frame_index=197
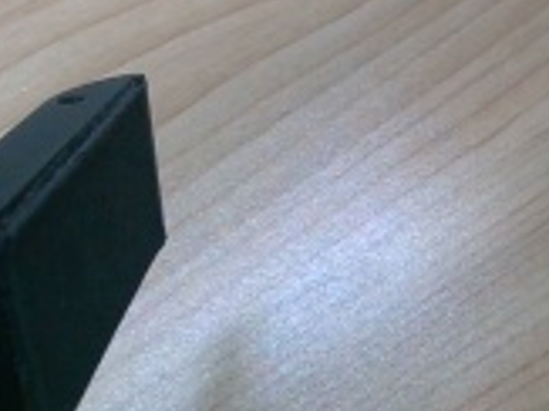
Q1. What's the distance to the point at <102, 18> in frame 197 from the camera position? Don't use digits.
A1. seventeen centimetres

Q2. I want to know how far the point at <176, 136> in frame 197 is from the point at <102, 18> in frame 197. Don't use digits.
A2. four centimetres

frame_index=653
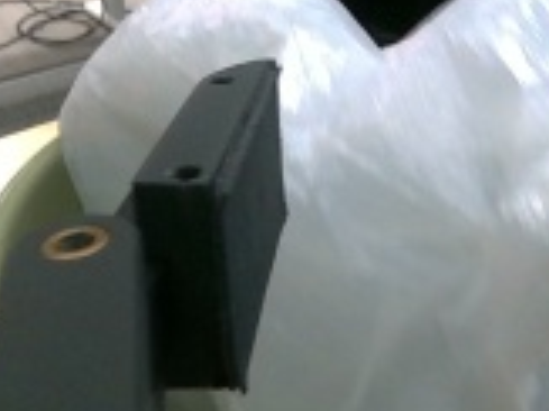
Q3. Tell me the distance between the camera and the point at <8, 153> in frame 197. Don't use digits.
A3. eight centimetres

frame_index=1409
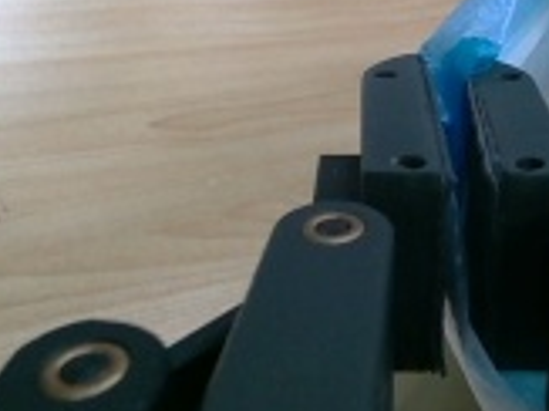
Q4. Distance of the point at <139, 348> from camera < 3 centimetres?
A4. no

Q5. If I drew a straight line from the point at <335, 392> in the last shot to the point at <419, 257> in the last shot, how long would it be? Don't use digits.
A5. three centimetres

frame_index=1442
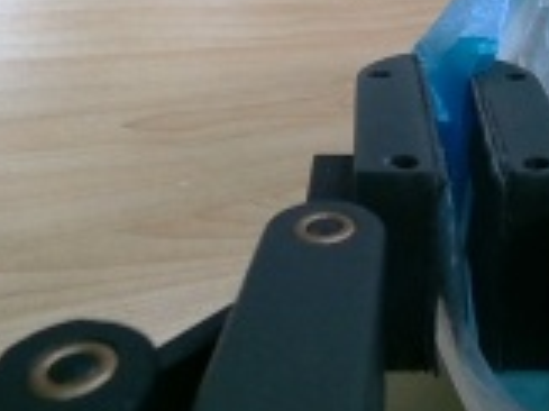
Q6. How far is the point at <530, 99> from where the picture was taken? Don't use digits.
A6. nine centimetres

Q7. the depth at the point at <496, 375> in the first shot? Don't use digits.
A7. thirteen centimetres

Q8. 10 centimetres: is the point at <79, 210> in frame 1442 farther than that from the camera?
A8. yes

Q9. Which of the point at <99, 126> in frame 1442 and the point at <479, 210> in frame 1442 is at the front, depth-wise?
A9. the point at <479, 210> in frame 1442

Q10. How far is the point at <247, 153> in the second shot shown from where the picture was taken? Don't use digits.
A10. nine centimetres

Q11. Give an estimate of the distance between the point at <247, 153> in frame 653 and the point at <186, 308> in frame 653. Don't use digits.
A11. two centimetres

